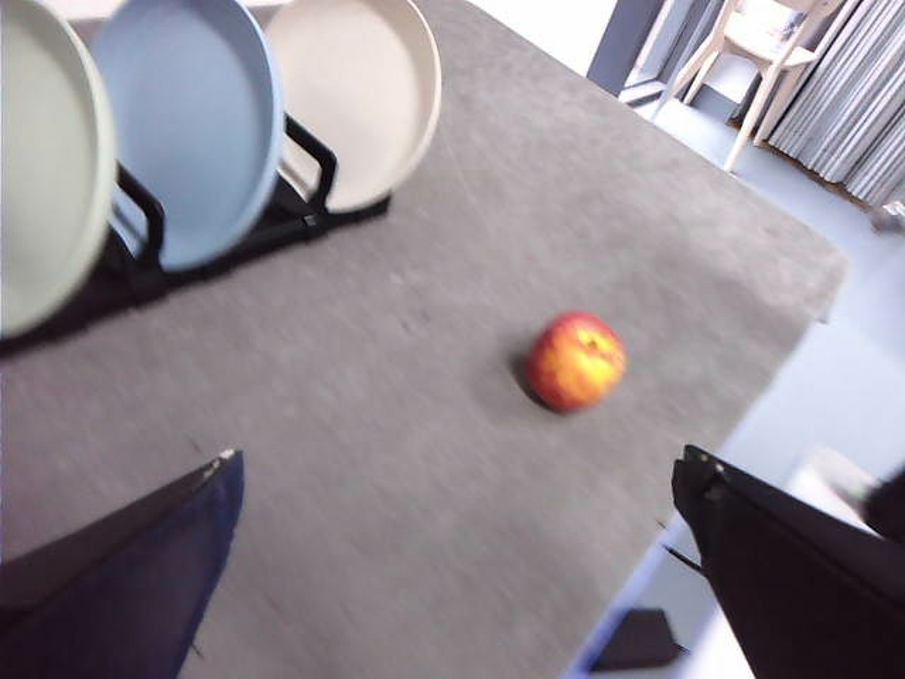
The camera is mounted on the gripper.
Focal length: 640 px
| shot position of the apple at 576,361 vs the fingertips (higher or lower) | Higher |
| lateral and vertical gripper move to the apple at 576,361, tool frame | Right: 8.6 centimeters, down: 11.4 centimeters |
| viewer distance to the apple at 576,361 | 48.9 centimeters |
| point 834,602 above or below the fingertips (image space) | Below |
